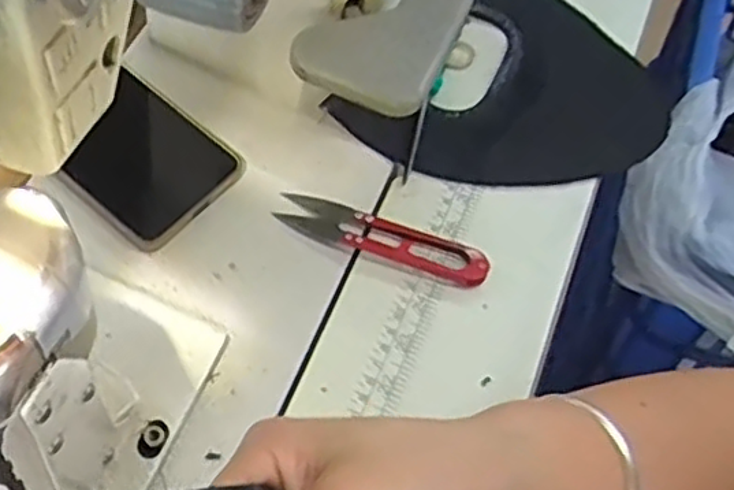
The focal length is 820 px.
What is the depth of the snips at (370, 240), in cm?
45.4
